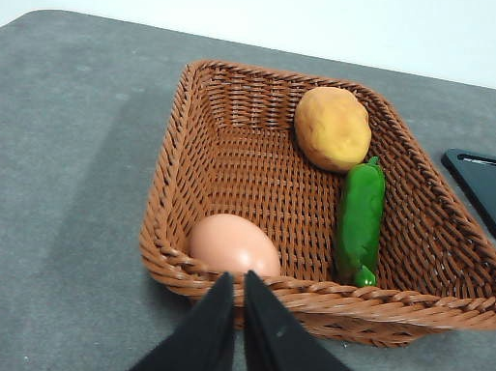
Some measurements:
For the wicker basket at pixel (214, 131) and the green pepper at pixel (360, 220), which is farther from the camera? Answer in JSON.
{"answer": "wicker basket"}
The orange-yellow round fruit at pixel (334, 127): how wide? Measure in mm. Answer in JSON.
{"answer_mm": 66}
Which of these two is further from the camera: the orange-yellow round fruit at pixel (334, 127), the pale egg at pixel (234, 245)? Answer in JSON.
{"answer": "orange-yellow round fruit"}
